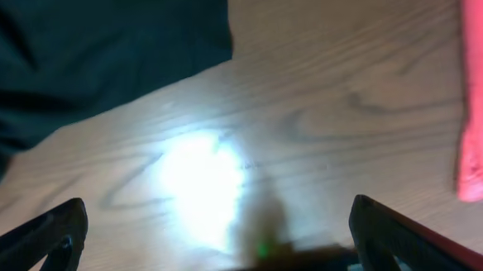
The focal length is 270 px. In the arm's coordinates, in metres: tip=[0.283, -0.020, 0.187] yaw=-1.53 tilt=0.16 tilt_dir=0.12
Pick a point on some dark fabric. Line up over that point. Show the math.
Dark fabric: pixel (74, 40)
Going straight down, the gripper lands at: (219, 104)
Error right in the image: about -0.145 m
Error up in the image: about 0.065 m
Image right, in the arm's axes = (cos(yaw), sin(yaw)) = (cos(-1.53), sin(-1.53)) = (0.041, -0.999)
Image up, in the arm's axes = (-sin(yaw), cos(yaw)) = (0.999, 0.041)
Move = error right * image right + error up * image up = -0.145 * (0.041, -0.999) + 0.065 * (0.999, 0.041) = (0.059, 0.148) m
Target = tip + move = (0.283, -0.020) + (0.059, 0.148) = (0.342, 0.128) m
Distance to move = sqrt(0.059^2 + 0.148^2) = 0.159 m
Lined up already (within 0.02 m)? 0.159 >= 0.02, so no
